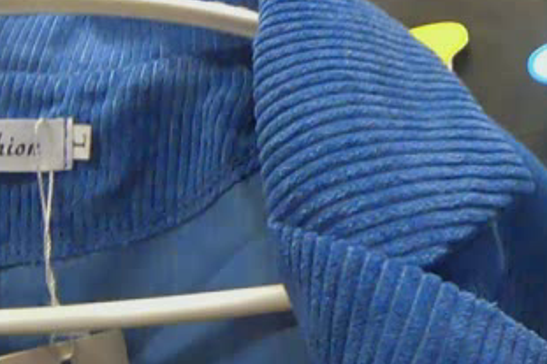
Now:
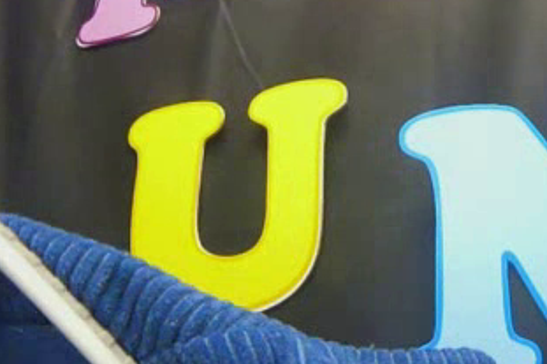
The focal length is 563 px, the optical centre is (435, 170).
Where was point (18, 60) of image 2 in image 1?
hidden
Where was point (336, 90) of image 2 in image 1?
[457, 31]
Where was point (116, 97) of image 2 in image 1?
hidden
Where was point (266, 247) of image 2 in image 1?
hidden
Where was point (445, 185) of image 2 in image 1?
out of view
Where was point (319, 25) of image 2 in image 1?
out of view
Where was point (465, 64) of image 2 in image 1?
out of view
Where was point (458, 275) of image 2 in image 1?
out of view
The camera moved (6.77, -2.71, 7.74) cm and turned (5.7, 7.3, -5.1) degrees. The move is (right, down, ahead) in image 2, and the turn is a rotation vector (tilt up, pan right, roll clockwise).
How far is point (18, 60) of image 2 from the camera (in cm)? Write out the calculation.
In image 1: hidden, so can't triangulate
Estimated depth ≈ 77.0 cm
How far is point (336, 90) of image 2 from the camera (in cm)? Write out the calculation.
In image 1: (457, 31)
Lens distortion: too large to triangulate
Estimated depth ≈ 63.1 cm
